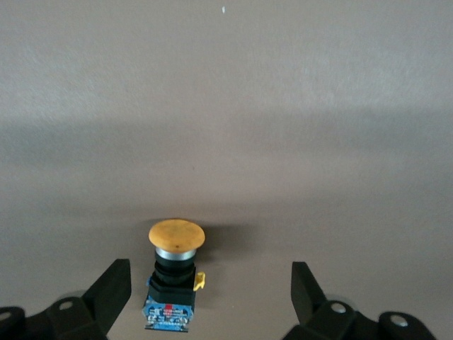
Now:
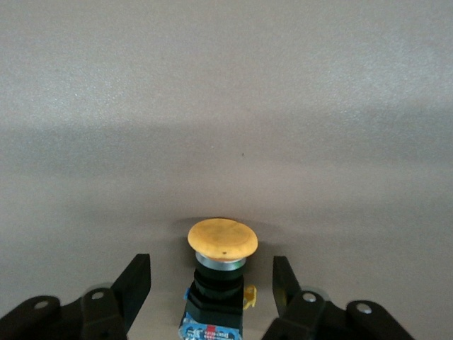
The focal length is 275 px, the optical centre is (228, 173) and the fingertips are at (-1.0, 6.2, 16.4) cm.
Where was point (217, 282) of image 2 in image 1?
[173, 270]
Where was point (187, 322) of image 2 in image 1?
[149, 303]
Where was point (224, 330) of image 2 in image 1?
[179, 307]
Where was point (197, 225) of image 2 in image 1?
[156, 225]
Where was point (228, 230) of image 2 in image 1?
[182, 229]
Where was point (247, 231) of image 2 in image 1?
[196, 229]
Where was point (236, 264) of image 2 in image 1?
[187, 255]
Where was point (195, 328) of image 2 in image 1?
[156, 307]
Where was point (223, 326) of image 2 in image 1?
[178, 304]
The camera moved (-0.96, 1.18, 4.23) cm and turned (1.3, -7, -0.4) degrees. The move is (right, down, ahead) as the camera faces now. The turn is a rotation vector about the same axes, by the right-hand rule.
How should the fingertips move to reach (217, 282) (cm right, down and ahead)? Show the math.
Same point in image 1: (173, 270)
Lens distortion: small
Corrected for the turn = (173, 270) rotated by (-1.3, 7, 0.4) degrees = (206, 275)
Parallax in x = 206 - 217 = -11 px
Pixels from centre = 206 - 228 = -22 px
Depth = (focal length * move right - pixels from centre * move ahead) / parallax = (275 * (-0.96) - (-22) * 4.23) / (-11) = (-264 - (-93.06)) / (-11) = -170.94 / (-11) = 15.5 cm
Right of the camera = (x - centre x) * depth / focal length = (217 - 228) * 15.5 / 275 = -0.6 cm
Down from the camera = (y - centre y) * depth / focal length = (282 - 173) * 15.5 / 275 = 6.1 cm
From the fingertips = (right, down, depth) - fingertips = (-0.6, 6.1, 15.5) - (-1.0, 6.2, 16.4) = (0.4, -0.1, -0.9) cm
Between the fingers? yes
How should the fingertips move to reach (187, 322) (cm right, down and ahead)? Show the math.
Same point in image 1: (149, 303)
Lens distortion: small
Corrected for the turn = (149, 303) rotated by (-1.3, 7, 0.4) degrees = (183, 307)
Parallax in y = 307 - 322 = -15 px
Pixels from centre = 307 - 173 = 134 px
Depth = (focal length * move down - pixels from centre * move ahead) / parallax = (275 * 1.18 - 134 * 4.23) / (-15) = (324.5 - 566.82) / (-15) = -242.32 / (-15) = 16.2 cm
Right of the camera = (x - centre x) * depth / focal length = (187 - 228) * 16.2 / 275 = -2.4 cm
Down from the camera = (y - centre y) * depth / focal length = (322 - 173) * 16.2 / 275 = 8.8 cm
From the fingertips = (right, down, depth) - fingertips = (-2.4, 8.8, 16.2) - (-1.0, 6.2, 16.4) = (-1.4, 2.6, -0.2) cm
Between the fingers? no
